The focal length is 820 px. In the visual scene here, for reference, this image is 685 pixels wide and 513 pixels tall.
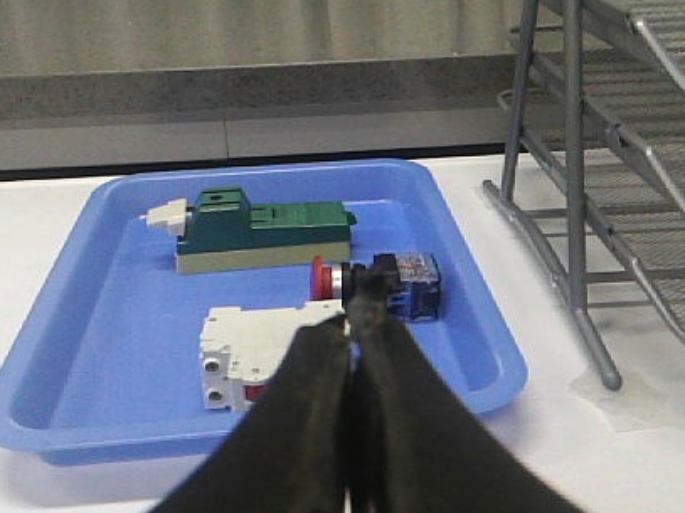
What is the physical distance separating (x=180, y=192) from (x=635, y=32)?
38.5 centimetres

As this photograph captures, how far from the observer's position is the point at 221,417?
0.400 m

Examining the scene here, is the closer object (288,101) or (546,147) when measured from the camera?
(546,147)

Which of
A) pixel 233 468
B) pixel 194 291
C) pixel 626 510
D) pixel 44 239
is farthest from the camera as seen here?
pixel 44 239

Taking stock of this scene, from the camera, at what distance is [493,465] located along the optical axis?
0.268 ft

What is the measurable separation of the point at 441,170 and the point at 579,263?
27.3 cm

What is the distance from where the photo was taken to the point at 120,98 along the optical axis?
0.716 metres

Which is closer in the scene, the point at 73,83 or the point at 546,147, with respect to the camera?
the point at 546,147

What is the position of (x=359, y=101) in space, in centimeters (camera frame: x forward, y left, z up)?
(73.5, -1.5, 14.0)

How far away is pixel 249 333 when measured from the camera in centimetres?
43.2

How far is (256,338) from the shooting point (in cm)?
42.9

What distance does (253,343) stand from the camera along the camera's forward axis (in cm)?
42.4

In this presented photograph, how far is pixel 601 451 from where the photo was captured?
15.97 inches

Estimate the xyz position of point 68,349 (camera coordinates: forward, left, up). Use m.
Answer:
(0.478, 0.156, -0.052)

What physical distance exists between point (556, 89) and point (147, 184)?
1.057 feet

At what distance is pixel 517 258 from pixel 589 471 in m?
0.211

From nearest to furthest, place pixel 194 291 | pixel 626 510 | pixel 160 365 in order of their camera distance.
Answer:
pixel 626 510 → pixel 160 365 → pixel 194 291

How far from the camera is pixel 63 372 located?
0.464 metres

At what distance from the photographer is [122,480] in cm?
40.1

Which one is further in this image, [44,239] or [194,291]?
[44,239]

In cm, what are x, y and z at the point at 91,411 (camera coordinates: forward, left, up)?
(44.1, 13.0, -8.0)

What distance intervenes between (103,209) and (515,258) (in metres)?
0.303

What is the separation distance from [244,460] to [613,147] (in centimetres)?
38.9
